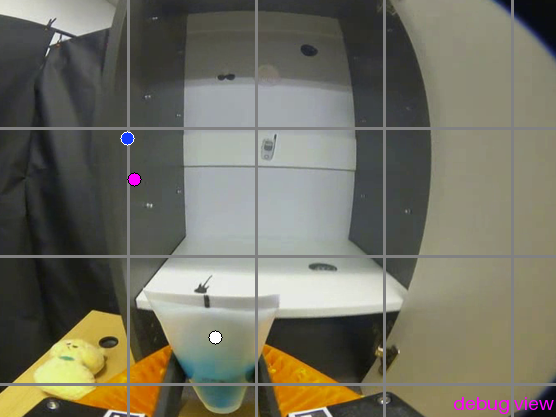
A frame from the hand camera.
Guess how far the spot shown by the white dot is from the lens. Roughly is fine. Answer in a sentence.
The photo places the spot shown by the white dot at a depth of 0.09 m.
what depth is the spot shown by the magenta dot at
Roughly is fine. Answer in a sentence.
From where the picture was taken, the spot shown by the magenta dot is about 0.28 m away.
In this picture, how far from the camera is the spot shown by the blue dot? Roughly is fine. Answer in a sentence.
The spot shown by the blue dot has a depth from the camera of 0.26 m.
